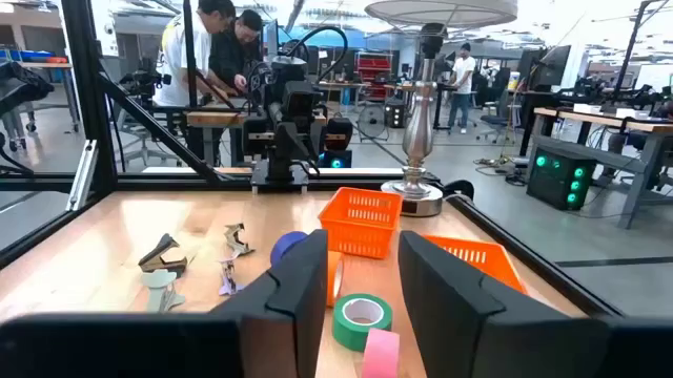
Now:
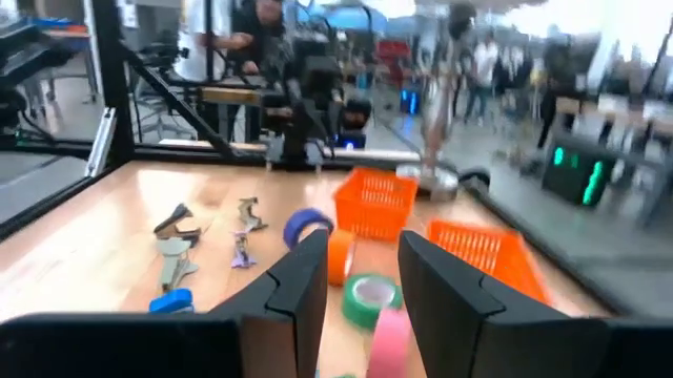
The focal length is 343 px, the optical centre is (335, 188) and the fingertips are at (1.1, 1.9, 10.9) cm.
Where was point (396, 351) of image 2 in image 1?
[387, 371]
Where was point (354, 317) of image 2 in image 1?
[345, 339]
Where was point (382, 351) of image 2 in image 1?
[373, 370]
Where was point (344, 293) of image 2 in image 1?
[334, 314]
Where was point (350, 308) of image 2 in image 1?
[341, 329]
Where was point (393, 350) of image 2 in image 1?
[384, 369]
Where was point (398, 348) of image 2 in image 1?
[388, 368]
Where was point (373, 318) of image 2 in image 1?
[363, 338]
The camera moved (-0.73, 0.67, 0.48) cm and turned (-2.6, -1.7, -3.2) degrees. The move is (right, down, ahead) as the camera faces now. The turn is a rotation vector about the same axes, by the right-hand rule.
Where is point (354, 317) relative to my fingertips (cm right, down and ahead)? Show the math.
In image 1: (345, 339)
Lens distortion: small
With the camera's turn undone = (345, 339) rotated by (2.6, 1.7, 3.2) degrees = (347, 322)
Parallax in x = 347 − 354 = -7 px, too small to triangulate
Depth ≈ 33.6 cm
Right of the camera ≈ 1.9 cm
Down from the camera ≈ 12.8 cm
Offset = (right, down, depth) − fingertips = (1.9, 12.8, 33.6) − (1.1, 1.9, 10.9) = (0.8, 10.9, 22.7) cm
Would closing now pinch that exact spot? no
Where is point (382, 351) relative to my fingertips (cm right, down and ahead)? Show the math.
In image 1: (373, 370)
Lens distortion: small
With the camera's turn undone = (373, 370) rotated by (2.6, 1.7, 3.2) degrees = (373, 353)
Parallax in x = 373 − 382 = -9 px, too small to triangulate
Depth ≈ 24.8 cm
Right of the camera = (x − centre x) × depth ÷ focal length = (382 − 335) × 24.8 ÷ 343 = 3.4 cm
Down from the camera = (y − centre y) × depth ÷ focal length = (351 − 188) × 24.8 ÷ 343 = 11.8 cm
Offset = (right, down, depth) − fingertips = (3.4, 11.8, 24.8) − (1.1, 1.9, 10.9) = (2.3, 9.9, 13.9) cm
Would closing now pinch that exact spot? no
